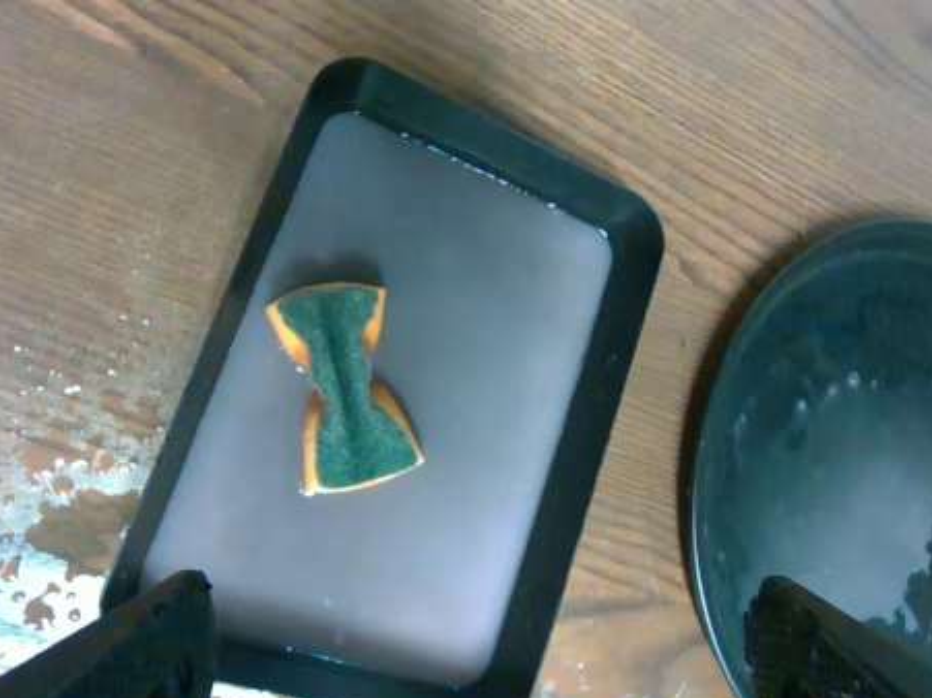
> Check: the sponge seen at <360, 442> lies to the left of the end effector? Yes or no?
Yes
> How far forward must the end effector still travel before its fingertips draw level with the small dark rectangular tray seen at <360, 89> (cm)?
Moving straight along its axis, the tool tip reaches the level of the small dark rectangular tray seen at <360, 89> after 27.3 cm.
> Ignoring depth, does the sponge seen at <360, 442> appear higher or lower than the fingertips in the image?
In the image, the sponge seen at <360, 442> appears higher than the fingertips.
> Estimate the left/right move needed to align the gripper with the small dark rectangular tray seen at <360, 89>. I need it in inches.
The left/right gap between the gripper fingers and the small dark rectangular tray seen at <360, 89> measures 2.3 in to the left.
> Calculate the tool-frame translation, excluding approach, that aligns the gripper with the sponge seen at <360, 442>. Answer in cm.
The alignment correction needed for the sponge seen at <360, 442> in the gripper's frame is 5.3 cm to the left and 8.6 cm down.
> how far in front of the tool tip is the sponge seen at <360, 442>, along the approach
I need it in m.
The approach depth from the fingertips to the sponge seen at <360, 442> is about 0.182 m.
